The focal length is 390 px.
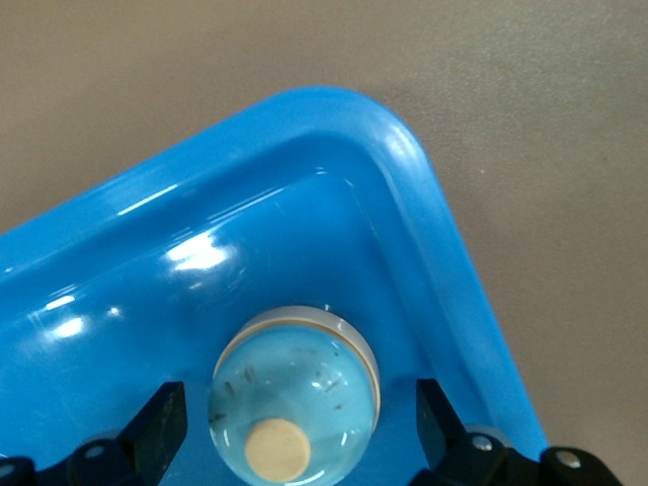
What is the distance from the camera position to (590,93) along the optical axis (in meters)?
0.137

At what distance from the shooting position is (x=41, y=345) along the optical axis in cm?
16.6

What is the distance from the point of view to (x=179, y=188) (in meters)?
0.121

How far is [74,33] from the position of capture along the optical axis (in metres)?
0.151

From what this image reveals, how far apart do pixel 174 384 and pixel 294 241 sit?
6.9 cm

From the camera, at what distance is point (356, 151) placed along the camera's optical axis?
4.72 inches

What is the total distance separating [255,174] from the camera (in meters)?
0.130

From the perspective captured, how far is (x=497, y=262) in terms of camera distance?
0.486 ft

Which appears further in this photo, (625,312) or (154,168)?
(625,312)

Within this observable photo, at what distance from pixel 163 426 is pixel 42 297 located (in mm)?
78

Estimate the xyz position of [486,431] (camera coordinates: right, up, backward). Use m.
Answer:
(0.051, -0.059, -0.123)

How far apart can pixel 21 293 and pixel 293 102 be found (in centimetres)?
12.6

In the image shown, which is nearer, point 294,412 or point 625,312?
point 294,412

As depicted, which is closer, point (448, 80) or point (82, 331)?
point (448, 80)

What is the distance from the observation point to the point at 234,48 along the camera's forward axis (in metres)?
0.146

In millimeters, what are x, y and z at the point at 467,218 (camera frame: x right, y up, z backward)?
(53, 10, -147)

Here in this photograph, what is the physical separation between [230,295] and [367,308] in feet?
0.177

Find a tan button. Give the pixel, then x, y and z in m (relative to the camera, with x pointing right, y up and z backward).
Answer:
(277,451), at (-0.015, -0.062, -0.118)
